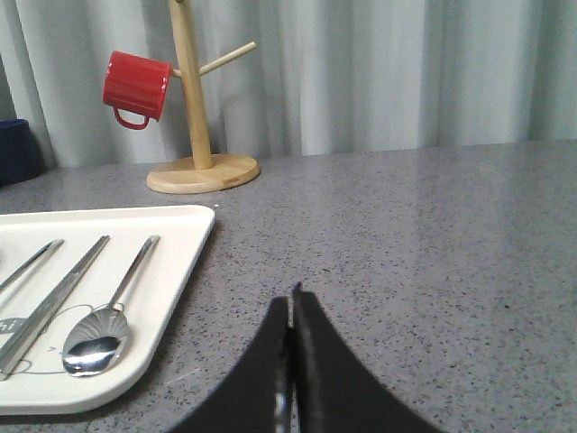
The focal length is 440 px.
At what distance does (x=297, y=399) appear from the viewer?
0.300 ft

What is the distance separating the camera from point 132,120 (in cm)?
63.0

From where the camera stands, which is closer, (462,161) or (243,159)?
(462,161)

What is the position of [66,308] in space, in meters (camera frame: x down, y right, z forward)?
(0.073, -0.157, 0.321)

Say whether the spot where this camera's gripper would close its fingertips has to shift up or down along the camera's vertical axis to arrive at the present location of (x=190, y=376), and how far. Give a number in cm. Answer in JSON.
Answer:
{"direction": "down", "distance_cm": 6.3}

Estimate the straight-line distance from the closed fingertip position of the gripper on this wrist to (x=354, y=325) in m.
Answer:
0.173

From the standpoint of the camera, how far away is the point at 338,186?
531 mm

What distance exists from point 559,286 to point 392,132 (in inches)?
15.54

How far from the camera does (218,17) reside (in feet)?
2.007

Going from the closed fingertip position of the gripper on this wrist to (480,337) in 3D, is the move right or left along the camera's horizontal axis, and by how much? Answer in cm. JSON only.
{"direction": "right", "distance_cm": 11.0}

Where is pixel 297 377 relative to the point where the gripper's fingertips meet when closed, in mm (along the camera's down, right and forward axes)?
(3, 0, -26)

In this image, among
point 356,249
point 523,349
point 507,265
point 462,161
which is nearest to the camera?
point 523,349

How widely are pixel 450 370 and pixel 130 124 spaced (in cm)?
47.1

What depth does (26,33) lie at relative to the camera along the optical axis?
636 millimetres

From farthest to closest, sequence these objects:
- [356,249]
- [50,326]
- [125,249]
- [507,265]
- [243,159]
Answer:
[243,159] → [125,249] → [356,249] → [507,265] → [50,326]

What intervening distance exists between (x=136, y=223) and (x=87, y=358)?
215mm

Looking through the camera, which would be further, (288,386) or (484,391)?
(484,391)

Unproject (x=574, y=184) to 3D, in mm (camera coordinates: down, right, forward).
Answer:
(-23, 312, 483)

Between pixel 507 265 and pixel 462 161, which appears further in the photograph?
pixel 462 161

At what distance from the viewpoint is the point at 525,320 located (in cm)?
27.3

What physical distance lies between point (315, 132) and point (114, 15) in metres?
0.322

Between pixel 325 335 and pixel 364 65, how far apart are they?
59.6cm

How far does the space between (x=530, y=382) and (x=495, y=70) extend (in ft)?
1.678

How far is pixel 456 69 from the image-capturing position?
0.632 meters

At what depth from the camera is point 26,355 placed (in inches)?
10.78

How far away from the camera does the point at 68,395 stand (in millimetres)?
221

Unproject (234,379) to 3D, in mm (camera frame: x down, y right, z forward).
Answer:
(30, -9, 76)
